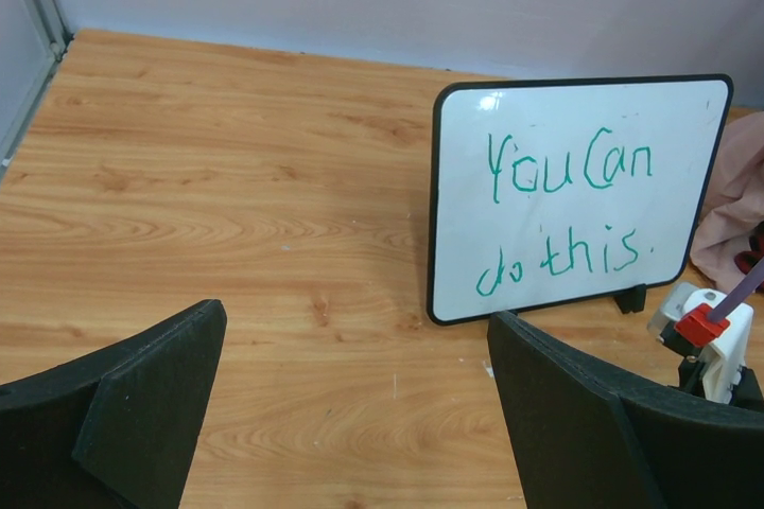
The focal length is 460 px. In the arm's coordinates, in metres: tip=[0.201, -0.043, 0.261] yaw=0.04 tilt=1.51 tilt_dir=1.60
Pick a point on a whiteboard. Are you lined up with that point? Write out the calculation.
Whiteboard: at (575, 158)
Where the gripper would land if lowered straight down: (306, 477)
Gap right in the image ≈ 0.204 m
Gap up in the image ≈ 0.234 m
Image right, in the arm's axes = (cos(yaw), sin(yaw)) = (cos(0.04), sin(0.04)) = (0.999, 0.040)
Image up, in the arm's axes = (-sin(yaw), cos(yaw)) = (-0.040, 0.999)
Move = gap right · image right + gap up · image up = 0.204 · (0.999, 0.040) + 0.234 · (-0.040, 0.999) = (0.194, 0.242) m
New position = tip + move = (0.201, -0.043) + (0.194, 0.242) = (0.395, 0.199) m
Length of the move = √(0.194² + 0.242²) = 0.310 m
Lined up (within 0.02 m)? 0.310 ≥ 0.02, so no
